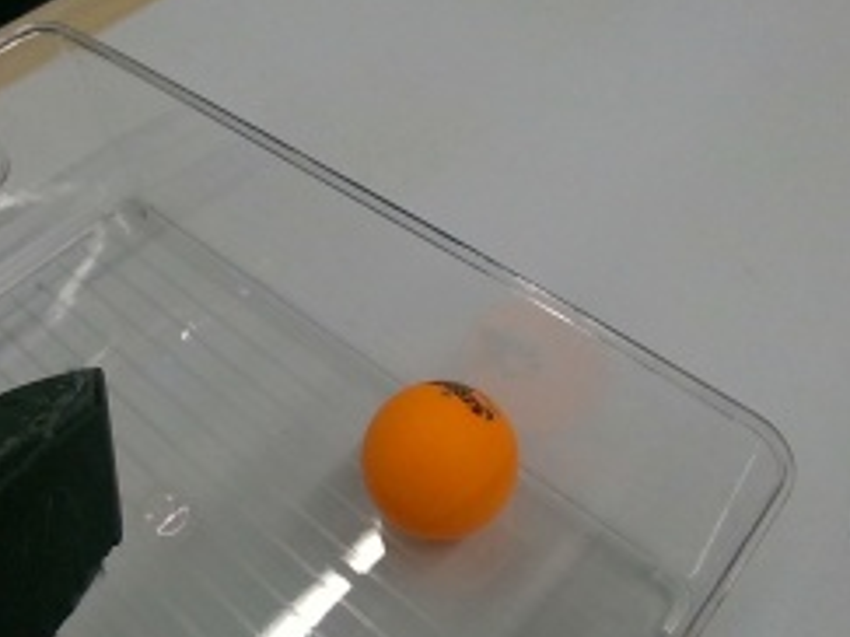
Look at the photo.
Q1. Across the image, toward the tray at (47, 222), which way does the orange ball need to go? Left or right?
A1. left

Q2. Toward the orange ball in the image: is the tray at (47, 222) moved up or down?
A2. down

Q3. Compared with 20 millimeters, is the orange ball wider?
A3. yes

